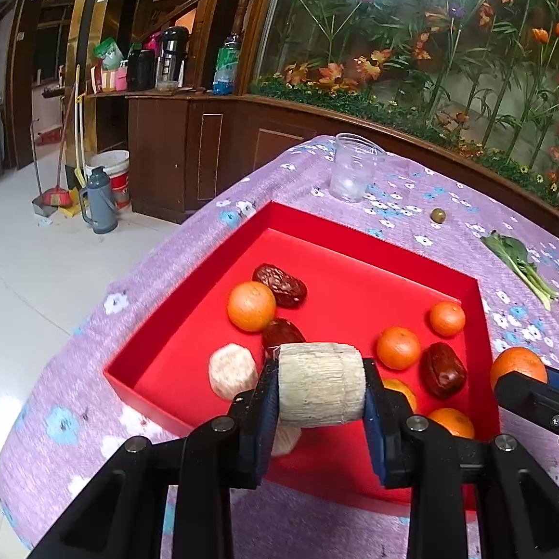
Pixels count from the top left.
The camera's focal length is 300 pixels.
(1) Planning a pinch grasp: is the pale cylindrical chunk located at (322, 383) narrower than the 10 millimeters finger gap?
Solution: No
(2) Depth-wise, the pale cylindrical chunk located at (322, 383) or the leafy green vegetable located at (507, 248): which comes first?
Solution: It looks like the pale cylindrical chunk is nearer.
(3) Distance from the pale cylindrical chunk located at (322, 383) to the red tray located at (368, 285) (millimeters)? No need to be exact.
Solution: About 191 millimeters, straight-line.
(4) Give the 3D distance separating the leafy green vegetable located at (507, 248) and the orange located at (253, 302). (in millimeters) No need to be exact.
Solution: About 418 millimeters.
